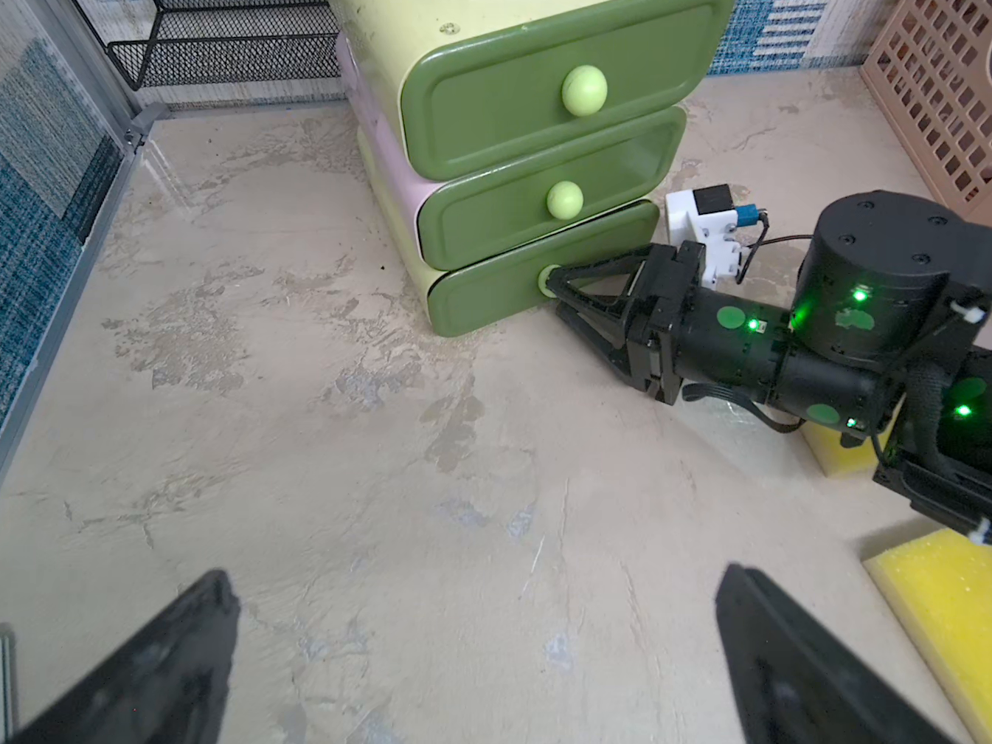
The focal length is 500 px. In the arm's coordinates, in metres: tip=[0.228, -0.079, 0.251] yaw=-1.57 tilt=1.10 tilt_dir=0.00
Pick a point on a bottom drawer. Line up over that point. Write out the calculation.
Bottom drawer: at (488, 302)
Spot straight below the gripper: (482, 668)
Gap right in the image ≈ 0.003 m
Gap up in the image ≈ 0.218 m
Image right, in the arm's axes = (cos(yaw), sin(yaw)) = (cos(-1.57), sin(-1.57)) = (0.001, -1.000)
Image up, in the arm's axes = (-sin(yaw), cos(yaw)) = (1.000, 0.001)
Move = gap right × image right + gap up × image up = 0.003 × (0.001, -1.000) + 0.218 × (1.000, 0.001) = (0.218, -0.003) m
New position = tip + move = (0.228, -0.079) + (0.218, -0.003) = (0.446, -0.082) m
Length of the move = √(0.218² + (-0.003)²) = 0.218 m
Lined up before the move (within 0.02 m)? 0.218 ≥ 0.02, so no
